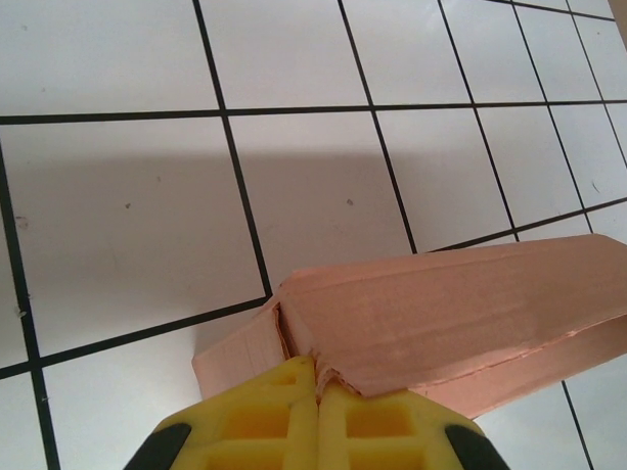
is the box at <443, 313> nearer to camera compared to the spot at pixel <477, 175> yes
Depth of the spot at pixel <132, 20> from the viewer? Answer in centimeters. 19.9cm
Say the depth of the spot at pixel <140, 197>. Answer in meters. 0.183m
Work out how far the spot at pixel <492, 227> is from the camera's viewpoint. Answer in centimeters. 28.9cm
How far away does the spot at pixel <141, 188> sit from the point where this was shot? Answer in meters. 0.184m
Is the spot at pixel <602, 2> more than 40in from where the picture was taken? no
